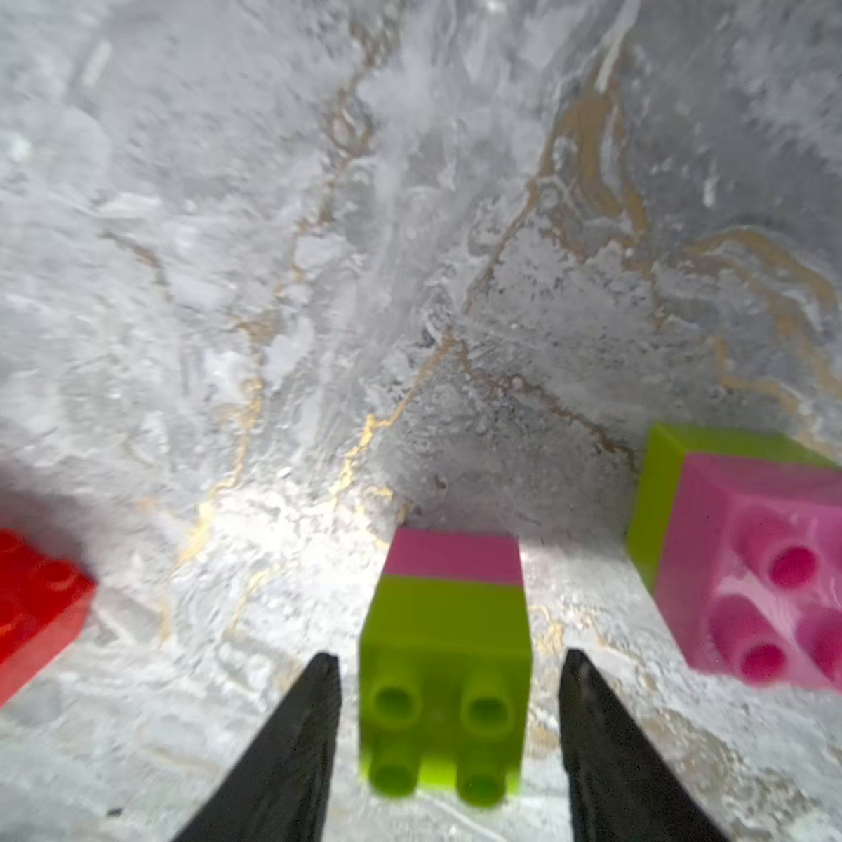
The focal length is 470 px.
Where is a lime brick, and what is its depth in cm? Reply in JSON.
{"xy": [447, 650], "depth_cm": 8.2}
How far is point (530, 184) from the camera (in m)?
0.099
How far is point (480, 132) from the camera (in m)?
0.097
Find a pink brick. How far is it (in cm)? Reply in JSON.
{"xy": [798, 571], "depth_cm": 7.5}
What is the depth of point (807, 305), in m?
0.101
